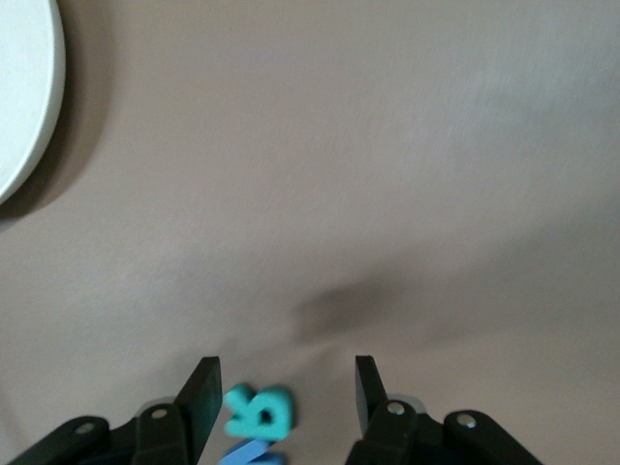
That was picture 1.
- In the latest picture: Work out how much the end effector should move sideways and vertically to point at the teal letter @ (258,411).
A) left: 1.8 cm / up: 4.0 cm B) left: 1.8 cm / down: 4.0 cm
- B
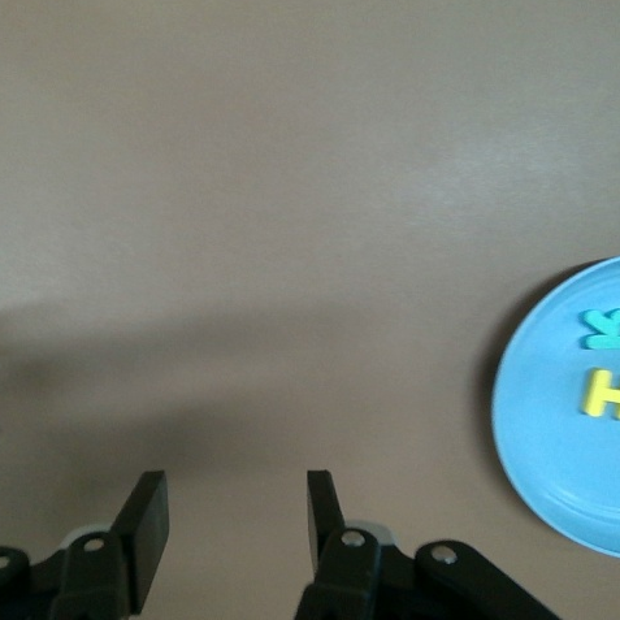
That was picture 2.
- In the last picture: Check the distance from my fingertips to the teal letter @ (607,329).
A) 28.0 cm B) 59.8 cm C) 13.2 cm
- A
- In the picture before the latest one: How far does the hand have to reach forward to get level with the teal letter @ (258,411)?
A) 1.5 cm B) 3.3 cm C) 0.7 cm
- B
